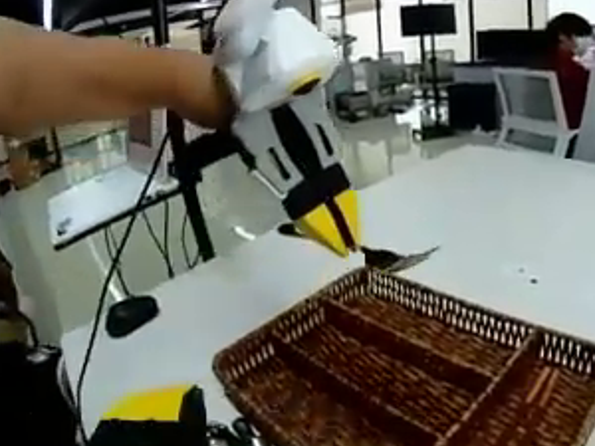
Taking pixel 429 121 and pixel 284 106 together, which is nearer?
pixel 284 106

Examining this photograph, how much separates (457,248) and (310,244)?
0.898ft

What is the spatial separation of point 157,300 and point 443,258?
492 mm

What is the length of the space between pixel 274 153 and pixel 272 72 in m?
0.071

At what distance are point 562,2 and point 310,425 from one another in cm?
322.7

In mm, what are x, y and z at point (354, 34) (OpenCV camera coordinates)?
(726, -2872, 5918)

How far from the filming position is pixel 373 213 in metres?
0.844

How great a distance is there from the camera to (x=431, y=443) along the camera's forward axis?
0.312 m

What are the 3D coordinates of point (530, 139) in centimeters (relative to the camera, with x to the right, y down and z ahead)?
(124.5, -46.3, 197.9)

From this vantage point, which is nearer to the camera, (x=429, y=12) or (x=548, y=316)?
(x=548, y=316)

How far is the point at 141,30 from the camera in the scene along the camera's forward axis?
5.892 meters

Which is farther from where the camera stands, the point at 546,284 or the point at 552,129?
the point at 552,129

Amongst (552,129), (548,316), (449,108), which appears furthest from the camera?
(449,108)

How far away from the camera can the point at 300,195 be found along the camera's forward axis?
31.3 centimetres

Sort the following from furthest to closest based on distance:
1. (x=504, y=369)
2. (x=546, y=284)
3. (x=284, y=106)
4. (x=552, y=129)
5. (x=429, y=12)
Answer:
(x=429, y=12), (x=552, y=129), (x=546, y=284), (x=504, y=369), (x=284, y=106)

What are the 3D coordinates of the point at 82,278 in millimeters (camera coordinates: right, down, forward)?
(-1596, 390, 2730)

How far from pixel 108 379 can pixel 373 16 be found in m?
6.196

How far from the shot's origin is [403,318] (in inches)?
20.08

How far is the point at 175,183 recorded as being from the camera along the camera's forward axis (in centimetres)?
76.6

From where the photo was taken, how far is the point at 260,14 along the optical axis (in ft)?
0.790

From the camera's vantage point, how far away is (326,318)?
0.532 m

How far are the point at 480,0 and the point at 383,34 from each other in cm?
152.6

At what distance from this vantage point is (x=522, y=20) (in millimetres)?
4505
